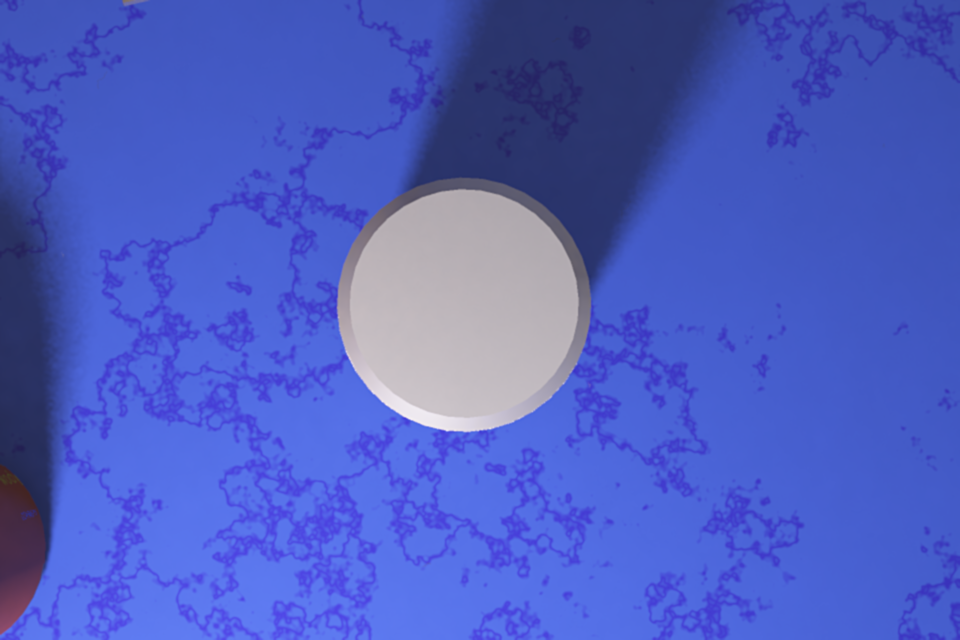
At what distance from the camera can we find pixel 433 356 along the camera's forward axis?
0.376 m

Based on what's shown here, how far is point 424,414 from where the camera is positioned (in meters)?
0.376

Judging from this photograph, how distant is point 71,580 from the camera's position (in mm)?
481

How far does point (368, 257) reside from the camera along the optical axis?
14.83 inches

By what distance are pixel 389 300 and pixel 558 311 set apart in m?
0.049

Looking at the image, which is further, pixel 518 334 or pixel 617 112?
pixel 617 112

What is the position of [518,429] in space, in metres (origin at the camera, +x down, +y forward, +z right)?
(0.041, 0.485, 0.014)

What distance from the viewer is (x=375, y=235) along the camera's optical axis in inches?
14.84

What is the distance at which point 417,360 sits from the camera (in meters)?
0.376

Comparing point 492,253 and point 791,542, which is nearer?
point 492,253

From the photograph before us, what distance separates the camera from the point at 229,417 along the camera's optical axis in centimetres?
48.4

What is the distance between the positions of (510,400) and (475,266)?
0.040 m

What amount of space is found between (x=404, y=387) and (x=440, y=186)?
5.9 centimetres

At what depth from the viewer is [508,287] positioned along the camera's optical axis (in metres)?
0.377

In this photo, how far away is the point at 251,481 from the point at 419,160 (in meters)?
0.135

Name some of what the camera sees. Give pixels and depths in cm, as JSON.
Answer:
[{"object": "can", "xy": [464, 304], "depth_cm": 37.7}]

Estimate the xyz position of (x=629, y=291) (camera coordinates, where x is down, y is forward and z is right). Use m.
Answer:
(-0.011, 0.488, 0.056)
